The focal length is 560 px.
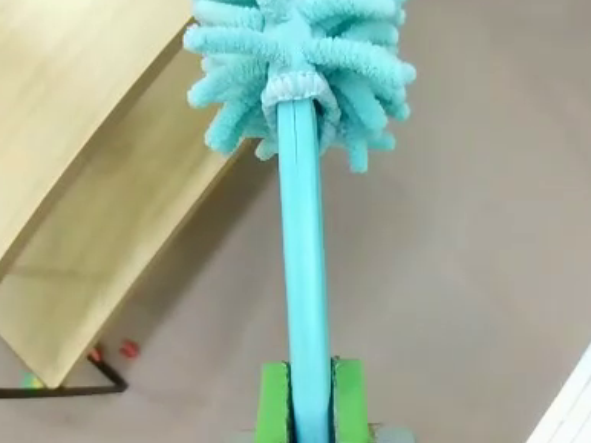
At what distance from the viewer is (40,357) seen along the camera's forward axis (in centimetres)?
46.7

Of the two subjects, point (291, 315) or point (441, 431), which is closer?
point (291, 315)

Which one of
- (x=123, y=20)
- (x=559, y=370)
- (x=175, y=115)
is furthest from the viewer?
(x=559, y=370)

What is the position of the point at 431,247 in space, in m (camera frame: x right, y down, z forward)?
(0.152, 0.029, 0.610)

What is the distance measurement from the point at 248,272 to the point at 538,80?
1.413 feet

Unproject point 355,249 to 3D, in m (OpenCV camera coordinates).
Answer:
(0.068, 0.031, 0.620)

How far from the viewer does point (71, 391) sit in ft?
1.586

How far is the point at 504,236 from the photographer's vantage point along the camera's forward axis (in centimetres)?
60.2

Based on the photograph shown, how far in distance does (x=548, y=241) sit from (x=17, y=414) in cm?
68.1

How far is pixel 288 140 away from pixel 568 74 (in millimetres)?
644

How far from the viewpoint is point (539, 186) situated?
61.2cm

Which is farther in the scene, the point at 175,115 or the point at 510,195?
the point at 510,195

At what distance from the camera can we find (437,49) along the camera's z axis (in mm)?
671

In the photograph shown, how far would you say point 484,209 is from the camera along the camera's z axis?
613mm

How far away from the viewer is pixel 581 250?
58.6cm

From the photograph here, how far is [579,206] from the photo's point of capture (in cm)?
59.9

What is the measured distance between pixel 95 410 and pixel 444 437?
40.3 centimetres

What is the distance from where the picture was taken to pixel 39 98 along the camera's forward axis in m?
0.323

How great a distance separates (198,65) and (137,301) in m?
0.287

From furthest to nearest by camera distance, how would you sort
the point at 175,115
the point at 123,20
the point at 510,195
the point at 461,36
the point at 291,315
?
the point at 461,36
the point at 510,195
the point at 175,115
the point at 123,20
the point at 291,315

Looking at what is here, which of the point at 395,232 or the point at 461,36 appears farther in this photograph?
the point at 461,36

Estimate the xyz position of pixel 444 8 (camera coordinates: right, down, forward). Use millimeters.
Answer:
(199, -282, 685)

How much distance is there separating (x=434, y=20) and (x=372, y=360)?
434 mm
